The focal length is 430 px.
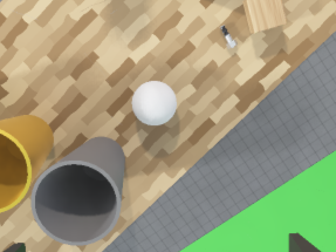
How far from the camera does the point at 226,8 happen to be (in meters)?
0.41

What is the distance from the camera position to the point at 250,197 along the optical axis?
451 mm

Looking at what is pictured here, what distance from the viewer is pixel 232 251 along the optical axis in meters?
1.18

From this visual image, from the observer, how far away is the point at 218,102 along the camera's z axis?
0.43 meters

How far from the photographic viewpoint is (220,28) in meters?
0.41

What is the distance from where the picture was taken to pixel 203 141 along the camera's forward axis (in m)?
0.44
